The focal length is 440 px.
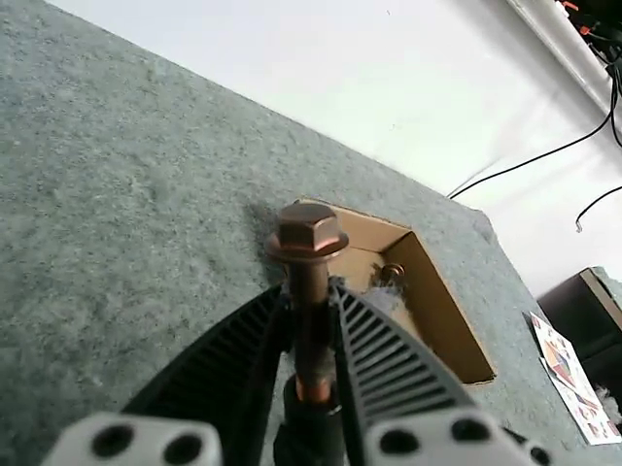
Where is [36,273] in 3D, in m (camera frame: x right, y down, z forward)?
(-0.132, 0.020, 0.211)

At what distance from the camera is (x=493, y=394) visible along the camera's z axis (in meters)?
0.401

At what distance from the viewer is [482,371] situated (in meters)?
0.357

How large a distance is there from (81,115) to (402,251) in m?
0.297

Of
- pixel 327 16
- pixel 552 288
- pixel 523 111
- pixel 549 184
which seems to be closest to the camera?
pixel 327 16

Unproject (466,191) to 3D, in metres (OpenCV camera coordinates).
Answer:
(0.257, -0.065, 0.728)

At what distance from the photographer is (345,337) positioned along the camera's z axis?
0.330ft

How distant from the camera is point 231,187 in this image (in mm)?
357

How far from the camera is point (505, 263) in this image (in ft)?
2.208

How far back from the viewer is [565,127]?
0.683 m

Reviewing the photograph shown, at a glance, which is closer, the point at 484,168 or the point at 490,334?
the point at 490,334

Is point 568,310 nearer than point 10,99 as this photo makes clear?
No

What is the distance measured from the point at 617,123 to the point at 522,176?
15.6 cm

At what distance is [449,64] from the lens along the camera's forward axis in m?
0.529

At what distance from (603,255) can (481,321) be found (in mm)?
803

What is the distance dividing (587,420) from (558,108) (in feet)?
1.400

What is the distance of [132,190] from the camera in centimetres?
28.6

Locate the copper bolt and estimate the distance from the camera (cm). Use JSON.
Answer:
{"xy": [308, 236], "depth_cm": 10.3}
